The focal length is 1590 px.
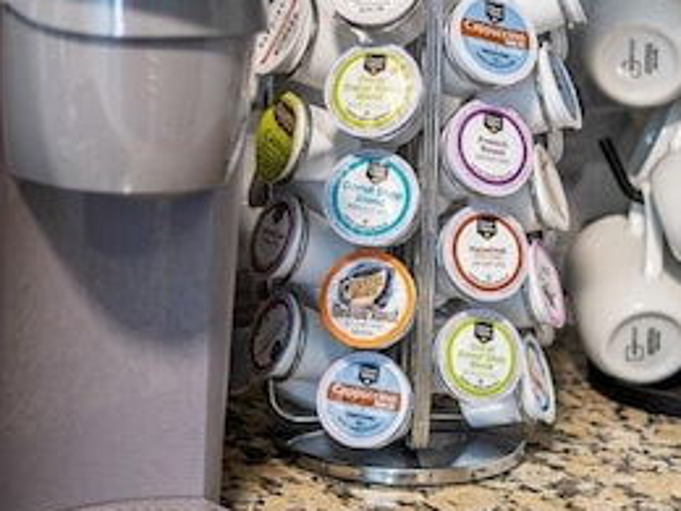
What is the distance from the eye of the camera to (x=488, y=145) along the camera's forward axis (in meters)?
1.00

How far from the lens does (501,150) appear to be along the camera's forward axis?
1.00m

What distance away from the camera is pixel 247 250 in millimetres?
1176

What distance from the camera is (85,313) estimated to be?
2.70 feet

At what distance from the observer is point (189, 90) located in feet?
2.37

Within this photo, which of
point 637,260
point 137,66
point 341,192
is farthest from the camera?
point 637,260

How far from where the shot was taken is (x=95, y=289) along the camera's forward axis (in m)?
0.82

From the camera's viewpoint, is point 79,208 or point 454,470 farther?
point 454,470

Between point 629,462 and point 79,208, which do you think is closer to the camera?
point 79,208

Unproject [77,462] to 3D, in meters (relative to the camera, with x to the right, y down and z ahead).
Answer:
(-0.14, 0.11, 0.84)

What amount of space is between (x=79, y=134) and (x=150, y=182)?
4 cm

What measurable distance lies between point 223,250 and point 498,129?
230 mm

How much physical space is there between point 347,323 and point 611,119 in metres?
0.52

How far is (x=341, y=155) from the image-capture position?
3.37ft

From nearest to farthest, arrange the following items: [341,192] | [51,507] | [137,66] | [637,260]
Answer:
[137,66] → [51,507] → [341,192] → [637,260]

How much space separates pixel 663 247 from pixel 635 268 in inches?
1.3

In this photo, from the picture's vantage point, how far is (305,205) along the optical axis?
1045 mm

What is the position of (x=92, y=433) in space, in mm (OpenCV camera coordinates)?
(-132, 95, 844)

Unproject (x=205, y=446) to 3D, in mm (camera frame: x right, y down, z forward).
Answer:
(-75, 106, 878)

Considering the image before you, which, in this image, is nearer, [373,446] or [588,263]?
[373,446]

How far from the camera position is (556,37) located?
3.55 ft

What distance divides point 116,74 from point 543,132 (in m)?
0.42

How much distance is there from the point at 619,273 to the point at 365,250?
0.27 m
